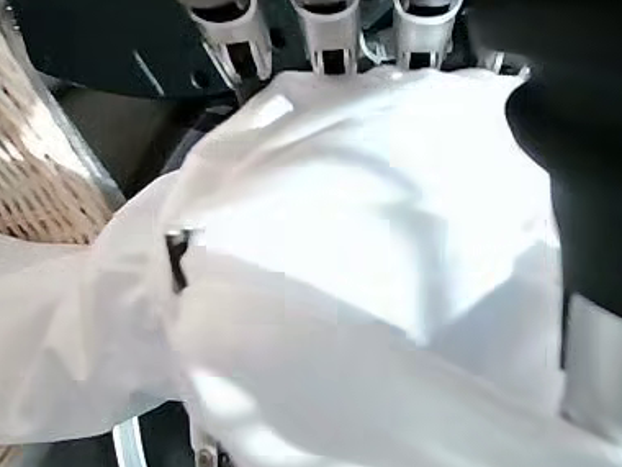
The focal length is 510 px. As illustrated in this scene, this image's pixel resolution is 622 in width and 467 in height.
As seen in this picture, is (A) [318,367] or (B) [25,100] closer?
(A) [318,367]

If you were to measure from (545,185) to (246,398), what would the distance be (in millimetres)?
88

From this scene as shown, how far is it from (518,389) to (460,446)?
39 millimetres

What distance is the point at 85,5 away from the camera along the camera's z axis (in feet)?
1.044

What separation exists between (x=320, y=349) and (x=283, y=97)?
6.9cm

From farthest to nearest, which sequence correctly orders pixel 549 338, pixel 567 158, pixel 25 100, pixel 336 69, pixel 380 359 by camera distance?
pixel 25 100, pixel 336 69, pixel 549 338, pixel 380 359, pixel 567 158

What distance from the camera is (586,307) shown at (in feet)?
0.223

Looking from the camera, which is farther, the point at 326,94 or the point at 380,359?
the point at 326,94

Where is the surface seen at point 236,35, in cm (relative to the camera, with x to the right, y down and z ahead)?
(-1.8, -5.0, 13.6)

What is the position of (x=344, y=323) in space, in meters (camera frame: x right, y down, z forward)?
(0.007, 0.017, 0.098)

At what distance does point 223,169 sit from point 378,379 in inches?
2.58

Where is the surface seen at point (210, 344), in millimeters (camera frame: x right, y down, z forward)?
(-20, 23, 105)

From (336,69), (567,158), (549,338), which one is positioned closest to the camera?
(567,158)

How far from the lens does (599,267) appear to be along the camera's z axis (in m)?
0.064

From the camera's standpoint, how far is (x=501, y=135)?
0.131 metres

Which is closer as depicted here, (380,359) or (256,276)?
(380,359)

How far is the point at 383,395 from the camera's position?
0.085 metres

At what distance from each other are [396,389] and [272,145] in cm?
7.1

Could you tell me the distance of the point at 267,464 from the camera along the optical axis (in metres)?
0.094

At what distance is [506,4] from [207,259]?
0.256 ft

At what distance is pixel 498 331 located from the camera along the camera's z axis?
0.379ft

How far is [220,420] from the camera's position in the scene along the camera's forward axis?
102 millimetres

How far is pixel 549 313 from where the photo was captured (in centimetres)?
11.4
